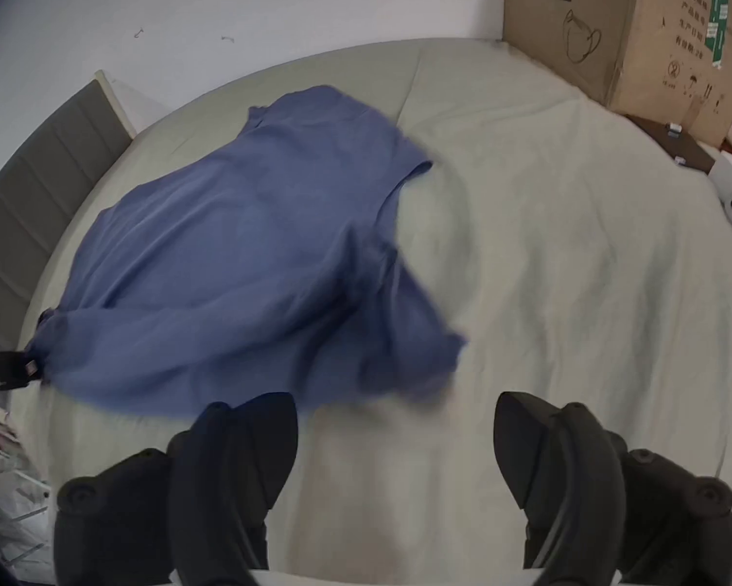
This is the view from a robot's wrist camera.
Question: How much more distant from the viewpoint is the spot at 270,210 than the spot at 580,374? Reply in plain English.
Answer: Depth difference is 5.0 in.

Question: How much more distant from the viewpoint is the spot at 423,81 than the spot at 357,518? Reply in plain English.
Answer: Depth difference is 10.0 in.

Question: How much more distant from the viewpoint is the spot at 584,75 than the spot at 552,380? Reply in plain English.
Answer: Depth difference is 6.9 in.

Question: Next, the distance between the spot at 552,380 and the spot at 423,81. Reply in plain English.
Answer: ~19.2 in

Question: If you stretched a string from the spot at 534,131 straight to the spot at 580,374, how long would it be? Reply in plain English.
Answer: About 11.8 in, straight-line.

Question: Given 4 in, is the spot at 534,131 nearer the camera than that?
Answer: No

Question: Find the real distance, not the image one, between the spot at 357,518 and the spot at 584,75. Reply in plain English.
Answer: 29.7 in

